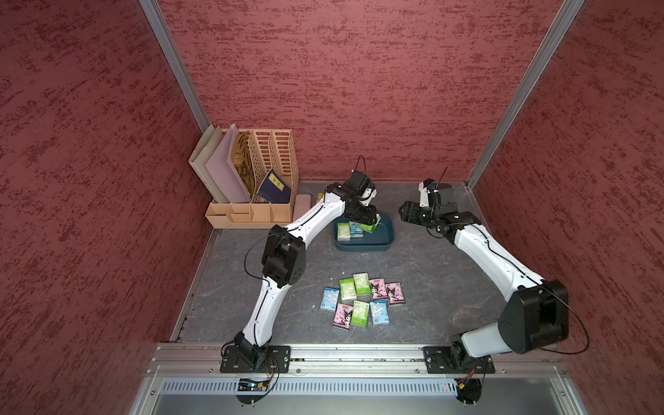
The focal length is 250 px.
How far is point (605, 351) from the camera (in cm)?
63.4
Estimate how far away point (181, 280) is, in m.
0.890
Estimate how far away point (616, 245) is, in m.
0.612
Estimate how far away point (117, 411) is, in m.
0.643
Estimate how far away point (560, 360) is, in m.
0.769
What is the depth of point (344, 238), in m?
1.011
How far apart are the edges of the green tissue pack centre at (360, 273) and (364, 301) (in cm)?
9.7
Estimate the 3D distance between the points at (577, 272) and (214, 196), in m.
1.233
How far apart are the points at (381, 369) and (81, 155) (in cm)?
93.2
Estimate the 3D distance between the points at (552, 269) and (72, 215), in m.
1.279
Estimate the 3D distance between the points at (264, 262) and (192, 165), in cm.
51.5
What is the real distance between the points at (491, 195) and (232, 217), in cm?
112.1
